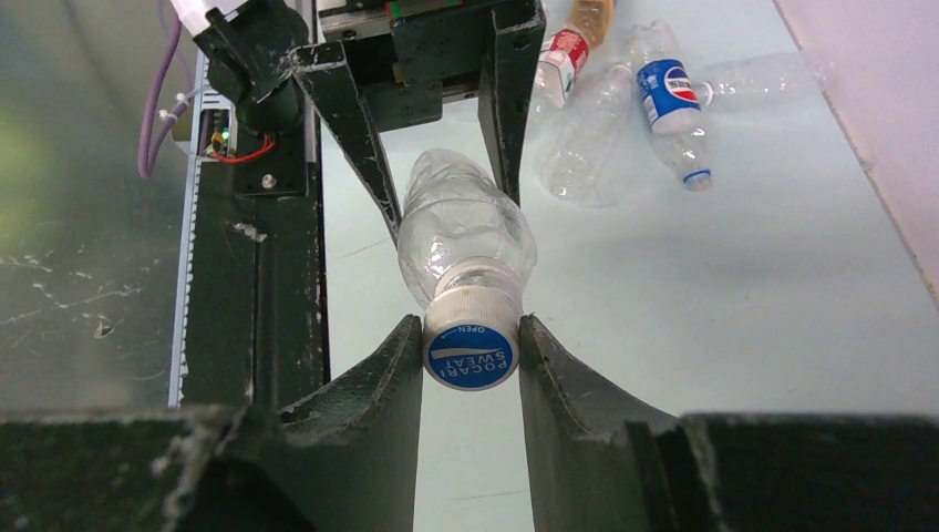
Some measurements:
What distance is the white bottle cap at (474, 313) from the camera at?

13.6 centimetres

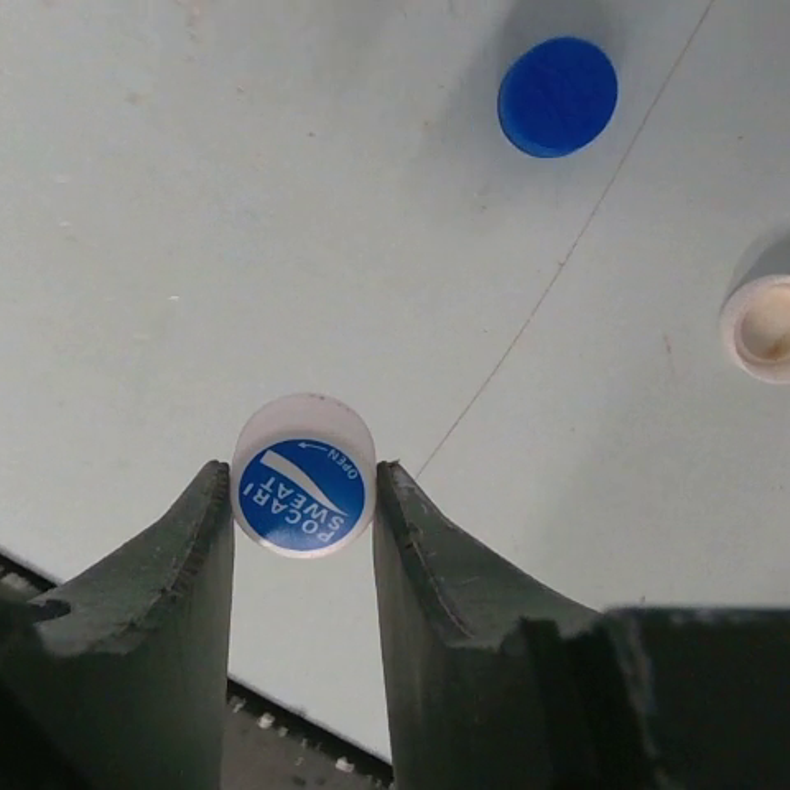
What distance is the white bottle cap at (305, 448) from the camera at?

13.1 centimetres

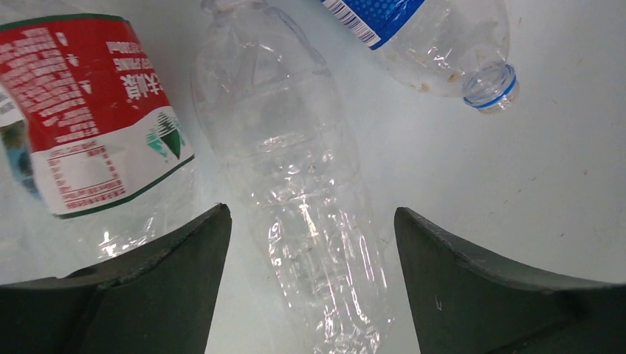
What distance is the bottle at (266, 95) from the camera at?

18.3 centimetres

